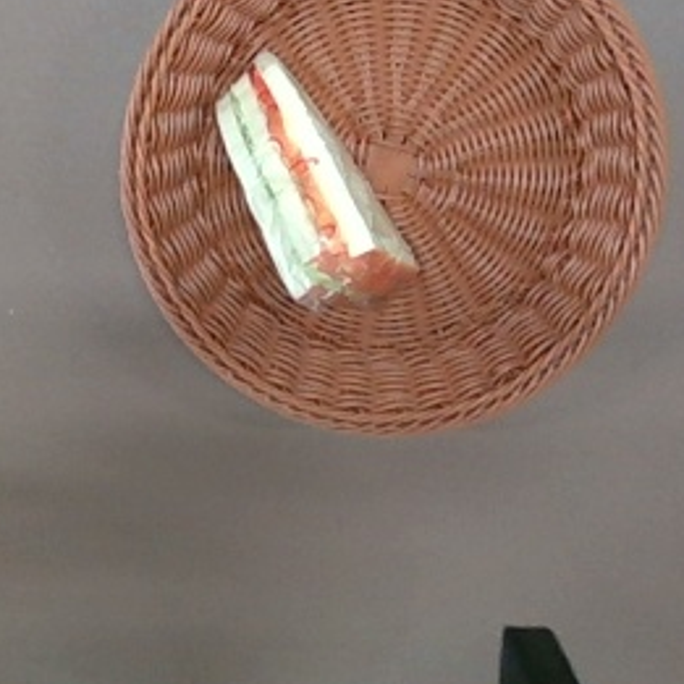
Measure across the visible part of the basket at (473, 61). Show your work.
True size ≈ 28.8 cm
Edge pixels: (172, 14), (617, 310)
Size in pixels = √((617 − 172)² + (310 − 14)²) = 534 px
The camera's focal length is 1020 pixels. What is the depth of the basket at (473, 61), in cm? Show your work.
Distance = focal length × true size / size in pixels = 1020 × 28.8 / 534 = 55.0 cm
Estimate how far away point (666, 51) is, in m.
0.577
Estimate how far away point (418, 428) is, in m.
0.578
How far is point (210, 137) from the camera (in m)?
0.592
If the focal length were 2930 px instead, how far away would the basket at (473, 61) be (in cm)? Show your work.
Distance = focal length × true size / size in pixels = 2930 × 28.8 / 534 = 158.0 cm
